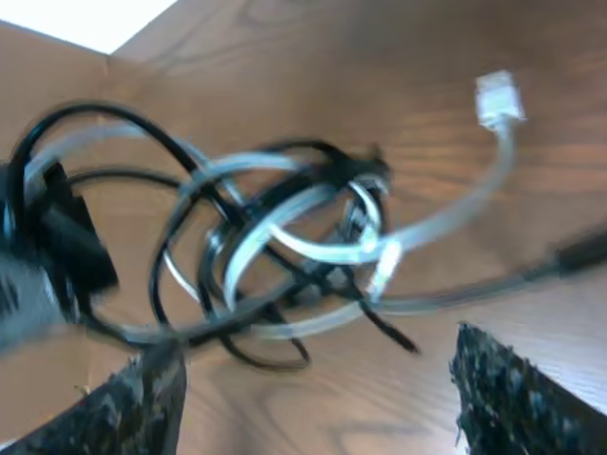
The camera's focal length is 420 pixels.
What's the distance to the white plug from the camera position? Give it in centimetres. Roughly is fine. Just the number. 30
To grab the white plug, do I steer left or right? right
